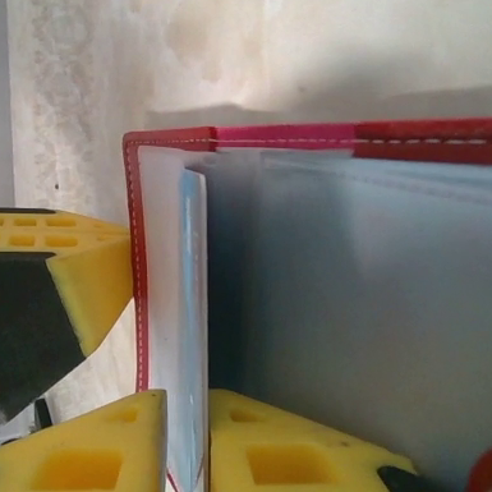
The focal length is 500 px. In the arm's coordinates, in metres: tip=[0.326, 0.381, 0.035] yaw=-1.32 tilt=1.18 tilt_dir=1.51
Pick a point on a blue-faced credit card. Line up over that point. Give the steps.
Blue-faced credit card: at (193, 295)
Going straight down, the gripper lands at: (283, 391)
Error right in the picture ~ -0.005 m
Error up in the picture ~ 0.021 m
Picture right, in the arm's axes = (cos(yaw), sin(yaw)) = (cos(-1.32), sin(-1.32)) = (0.248, -0.969)
Picture up, in the arm's axes = (-sin(yaw), cos(yaw)) = (0.969, 0.248)
Move = error right * picture right + error up * picture up = -0.005 * (0.248, -0.969) + 0.021 * (0.969, 0.248) = (0.019, 0.010) m
Goal = tip + move = (0.326, 0.381) + (0.019, 0.010) = (0.345, 0.391) m
Distance to move = sqrt(0.019**2 + 0.010**2) = 0.021 m
Lined up to begin with (within 0.02 m)? 0.021 >= 0.02, so no
